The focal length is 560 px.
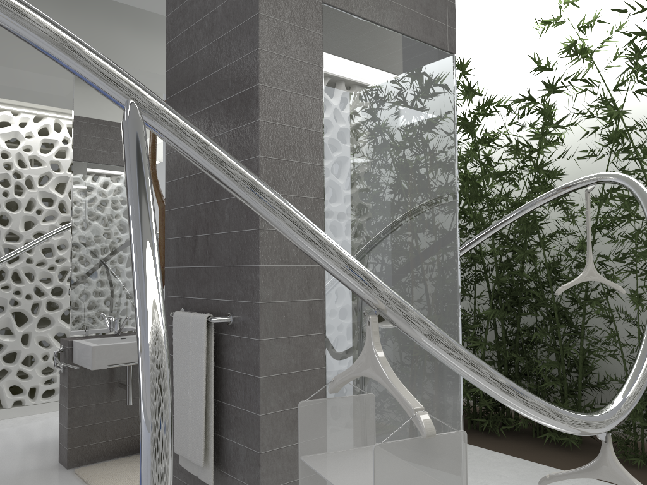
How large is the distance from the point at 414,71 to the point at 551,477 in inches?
70.8

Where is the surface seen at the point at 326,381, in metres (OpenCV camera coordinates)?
(0.01, 0.55, 2.20)

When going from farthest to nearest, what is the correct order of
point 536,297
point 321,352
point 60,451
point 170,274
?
point 536,297
point 60,451
point 170,274
point 321,352

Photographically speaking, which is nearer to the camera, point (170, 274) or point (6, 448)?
point (170, 274)

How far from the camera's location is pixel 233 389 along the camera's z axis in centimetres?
214

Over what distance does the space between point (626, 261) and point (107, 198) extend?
4.37 metres

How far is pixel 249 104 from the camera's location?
2.10 m

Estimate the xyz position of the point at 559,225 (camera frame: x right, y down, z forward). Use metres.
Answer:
(2.12, -0.16, 5.03)

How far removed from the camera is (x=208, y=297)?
230cm

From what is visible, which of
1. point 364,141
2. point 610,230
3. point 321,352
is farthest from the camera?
point 610,230

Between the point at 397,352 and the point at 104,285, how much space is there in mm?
2475

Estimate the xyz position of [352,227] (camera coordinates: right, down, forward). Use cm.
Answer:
(12, -6, 233)

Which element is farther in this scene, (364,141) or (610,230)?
(610,230)

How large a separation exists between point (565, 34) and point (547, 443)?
3.82 m

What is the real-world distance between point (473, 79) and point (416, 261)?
4.30 metres

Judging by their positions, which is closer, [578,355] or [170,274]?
[170,274]

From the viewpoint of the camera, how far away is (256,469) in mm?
2008

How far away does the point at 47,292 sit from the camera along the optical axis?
5.87m

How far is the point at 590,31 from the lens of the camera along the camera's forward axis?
5.25 metres

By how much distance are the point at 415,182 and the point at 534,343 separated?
340cm

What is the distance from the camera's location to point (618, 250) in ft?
16.4

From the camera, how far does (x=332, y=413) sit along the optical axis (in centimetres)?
134

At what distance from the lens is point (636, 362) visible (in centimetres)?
181
